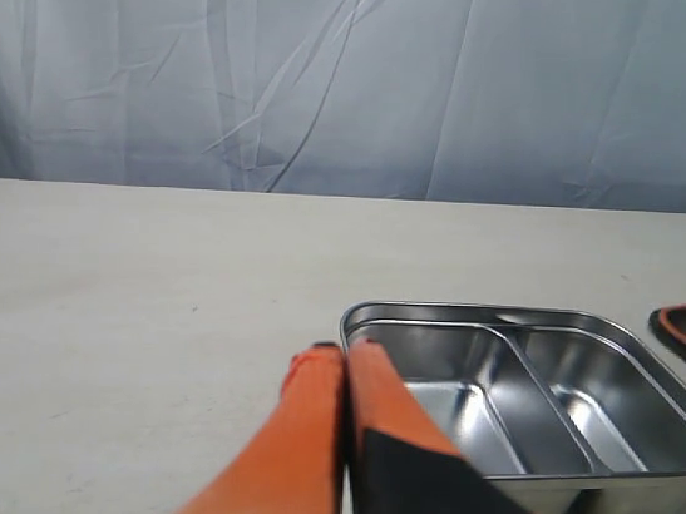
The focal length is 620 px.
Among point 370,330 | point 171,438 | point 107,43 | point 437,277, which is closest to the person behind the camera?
point 171,438

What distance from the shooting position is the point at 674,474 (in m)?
0.334

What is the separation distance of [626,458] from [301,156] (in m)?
0.516

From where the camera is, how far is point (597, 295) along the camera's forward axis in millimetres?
628

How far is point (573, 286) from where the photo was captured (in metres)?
0.636

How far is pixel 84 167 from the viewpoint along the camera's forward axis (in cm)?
73.1

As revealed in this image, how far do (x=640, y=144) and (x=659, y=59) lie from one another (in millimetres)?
125

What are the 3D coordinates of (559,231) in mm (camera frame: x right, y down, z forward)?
(265, -32, 759)

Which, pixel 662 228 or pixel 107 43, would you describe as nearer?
pixel 107 43

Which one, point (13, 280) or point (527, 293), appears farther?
point (527, 293)

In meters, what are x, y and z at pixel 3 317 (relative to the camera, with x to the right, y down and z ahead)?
(-0.239, 0.042, 0.439)

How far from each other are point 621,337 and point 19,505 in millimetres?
390

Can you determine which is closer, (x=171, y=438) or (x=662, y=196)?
(x=171, y=438)

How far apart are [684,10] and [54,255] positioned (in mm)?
790

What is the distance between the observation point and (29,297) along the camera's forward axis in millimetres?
464

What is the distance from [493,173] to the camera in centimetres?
86.6

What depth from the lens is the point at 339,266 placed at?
1.920 feet

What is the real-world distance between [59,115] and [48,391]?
1.368 feet

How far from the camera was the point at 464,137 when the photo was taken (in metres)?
0.825

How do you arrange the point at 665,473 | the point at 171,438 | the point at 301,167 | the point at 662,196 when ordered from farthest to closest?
the point at 662,196
the point at 301,167
the point at 171,438
the point at 665,473

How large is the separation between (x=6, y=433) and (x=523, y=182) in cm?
72.5

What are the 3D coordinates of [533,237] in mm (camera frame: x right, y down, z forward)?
(224, -23, 729)

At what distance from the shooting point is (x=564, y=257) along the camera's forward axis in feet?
2.278
